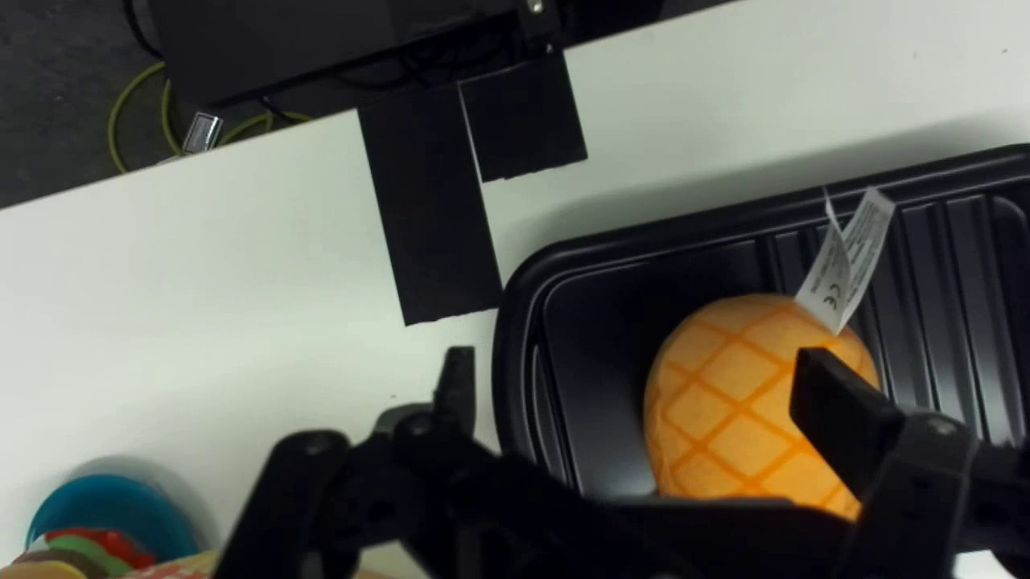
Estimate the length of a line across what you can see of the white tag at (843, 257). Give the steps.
Actual span: about 1.8 cm
Edge pixels: (820, 250), (874, 267)
Span in pixels = sqrt((874 - 820)^2 + (267 - 250)^2) = 57 px
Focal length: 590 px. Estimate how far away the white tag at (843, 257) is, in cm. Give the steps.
Depth = focal length * actual span / span in pixels = 590 * 1.8 / 57 = 18.6 cm
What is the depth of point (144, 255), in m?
0.300
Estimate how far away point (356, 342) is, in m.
0.291
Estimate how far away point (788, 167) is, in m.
0.261
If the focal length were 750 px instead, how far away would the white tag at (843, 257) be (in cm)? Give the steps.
Depth = focal length * actual span / span in pixels = 750 * 1.8 / 57 = 23.7 cm
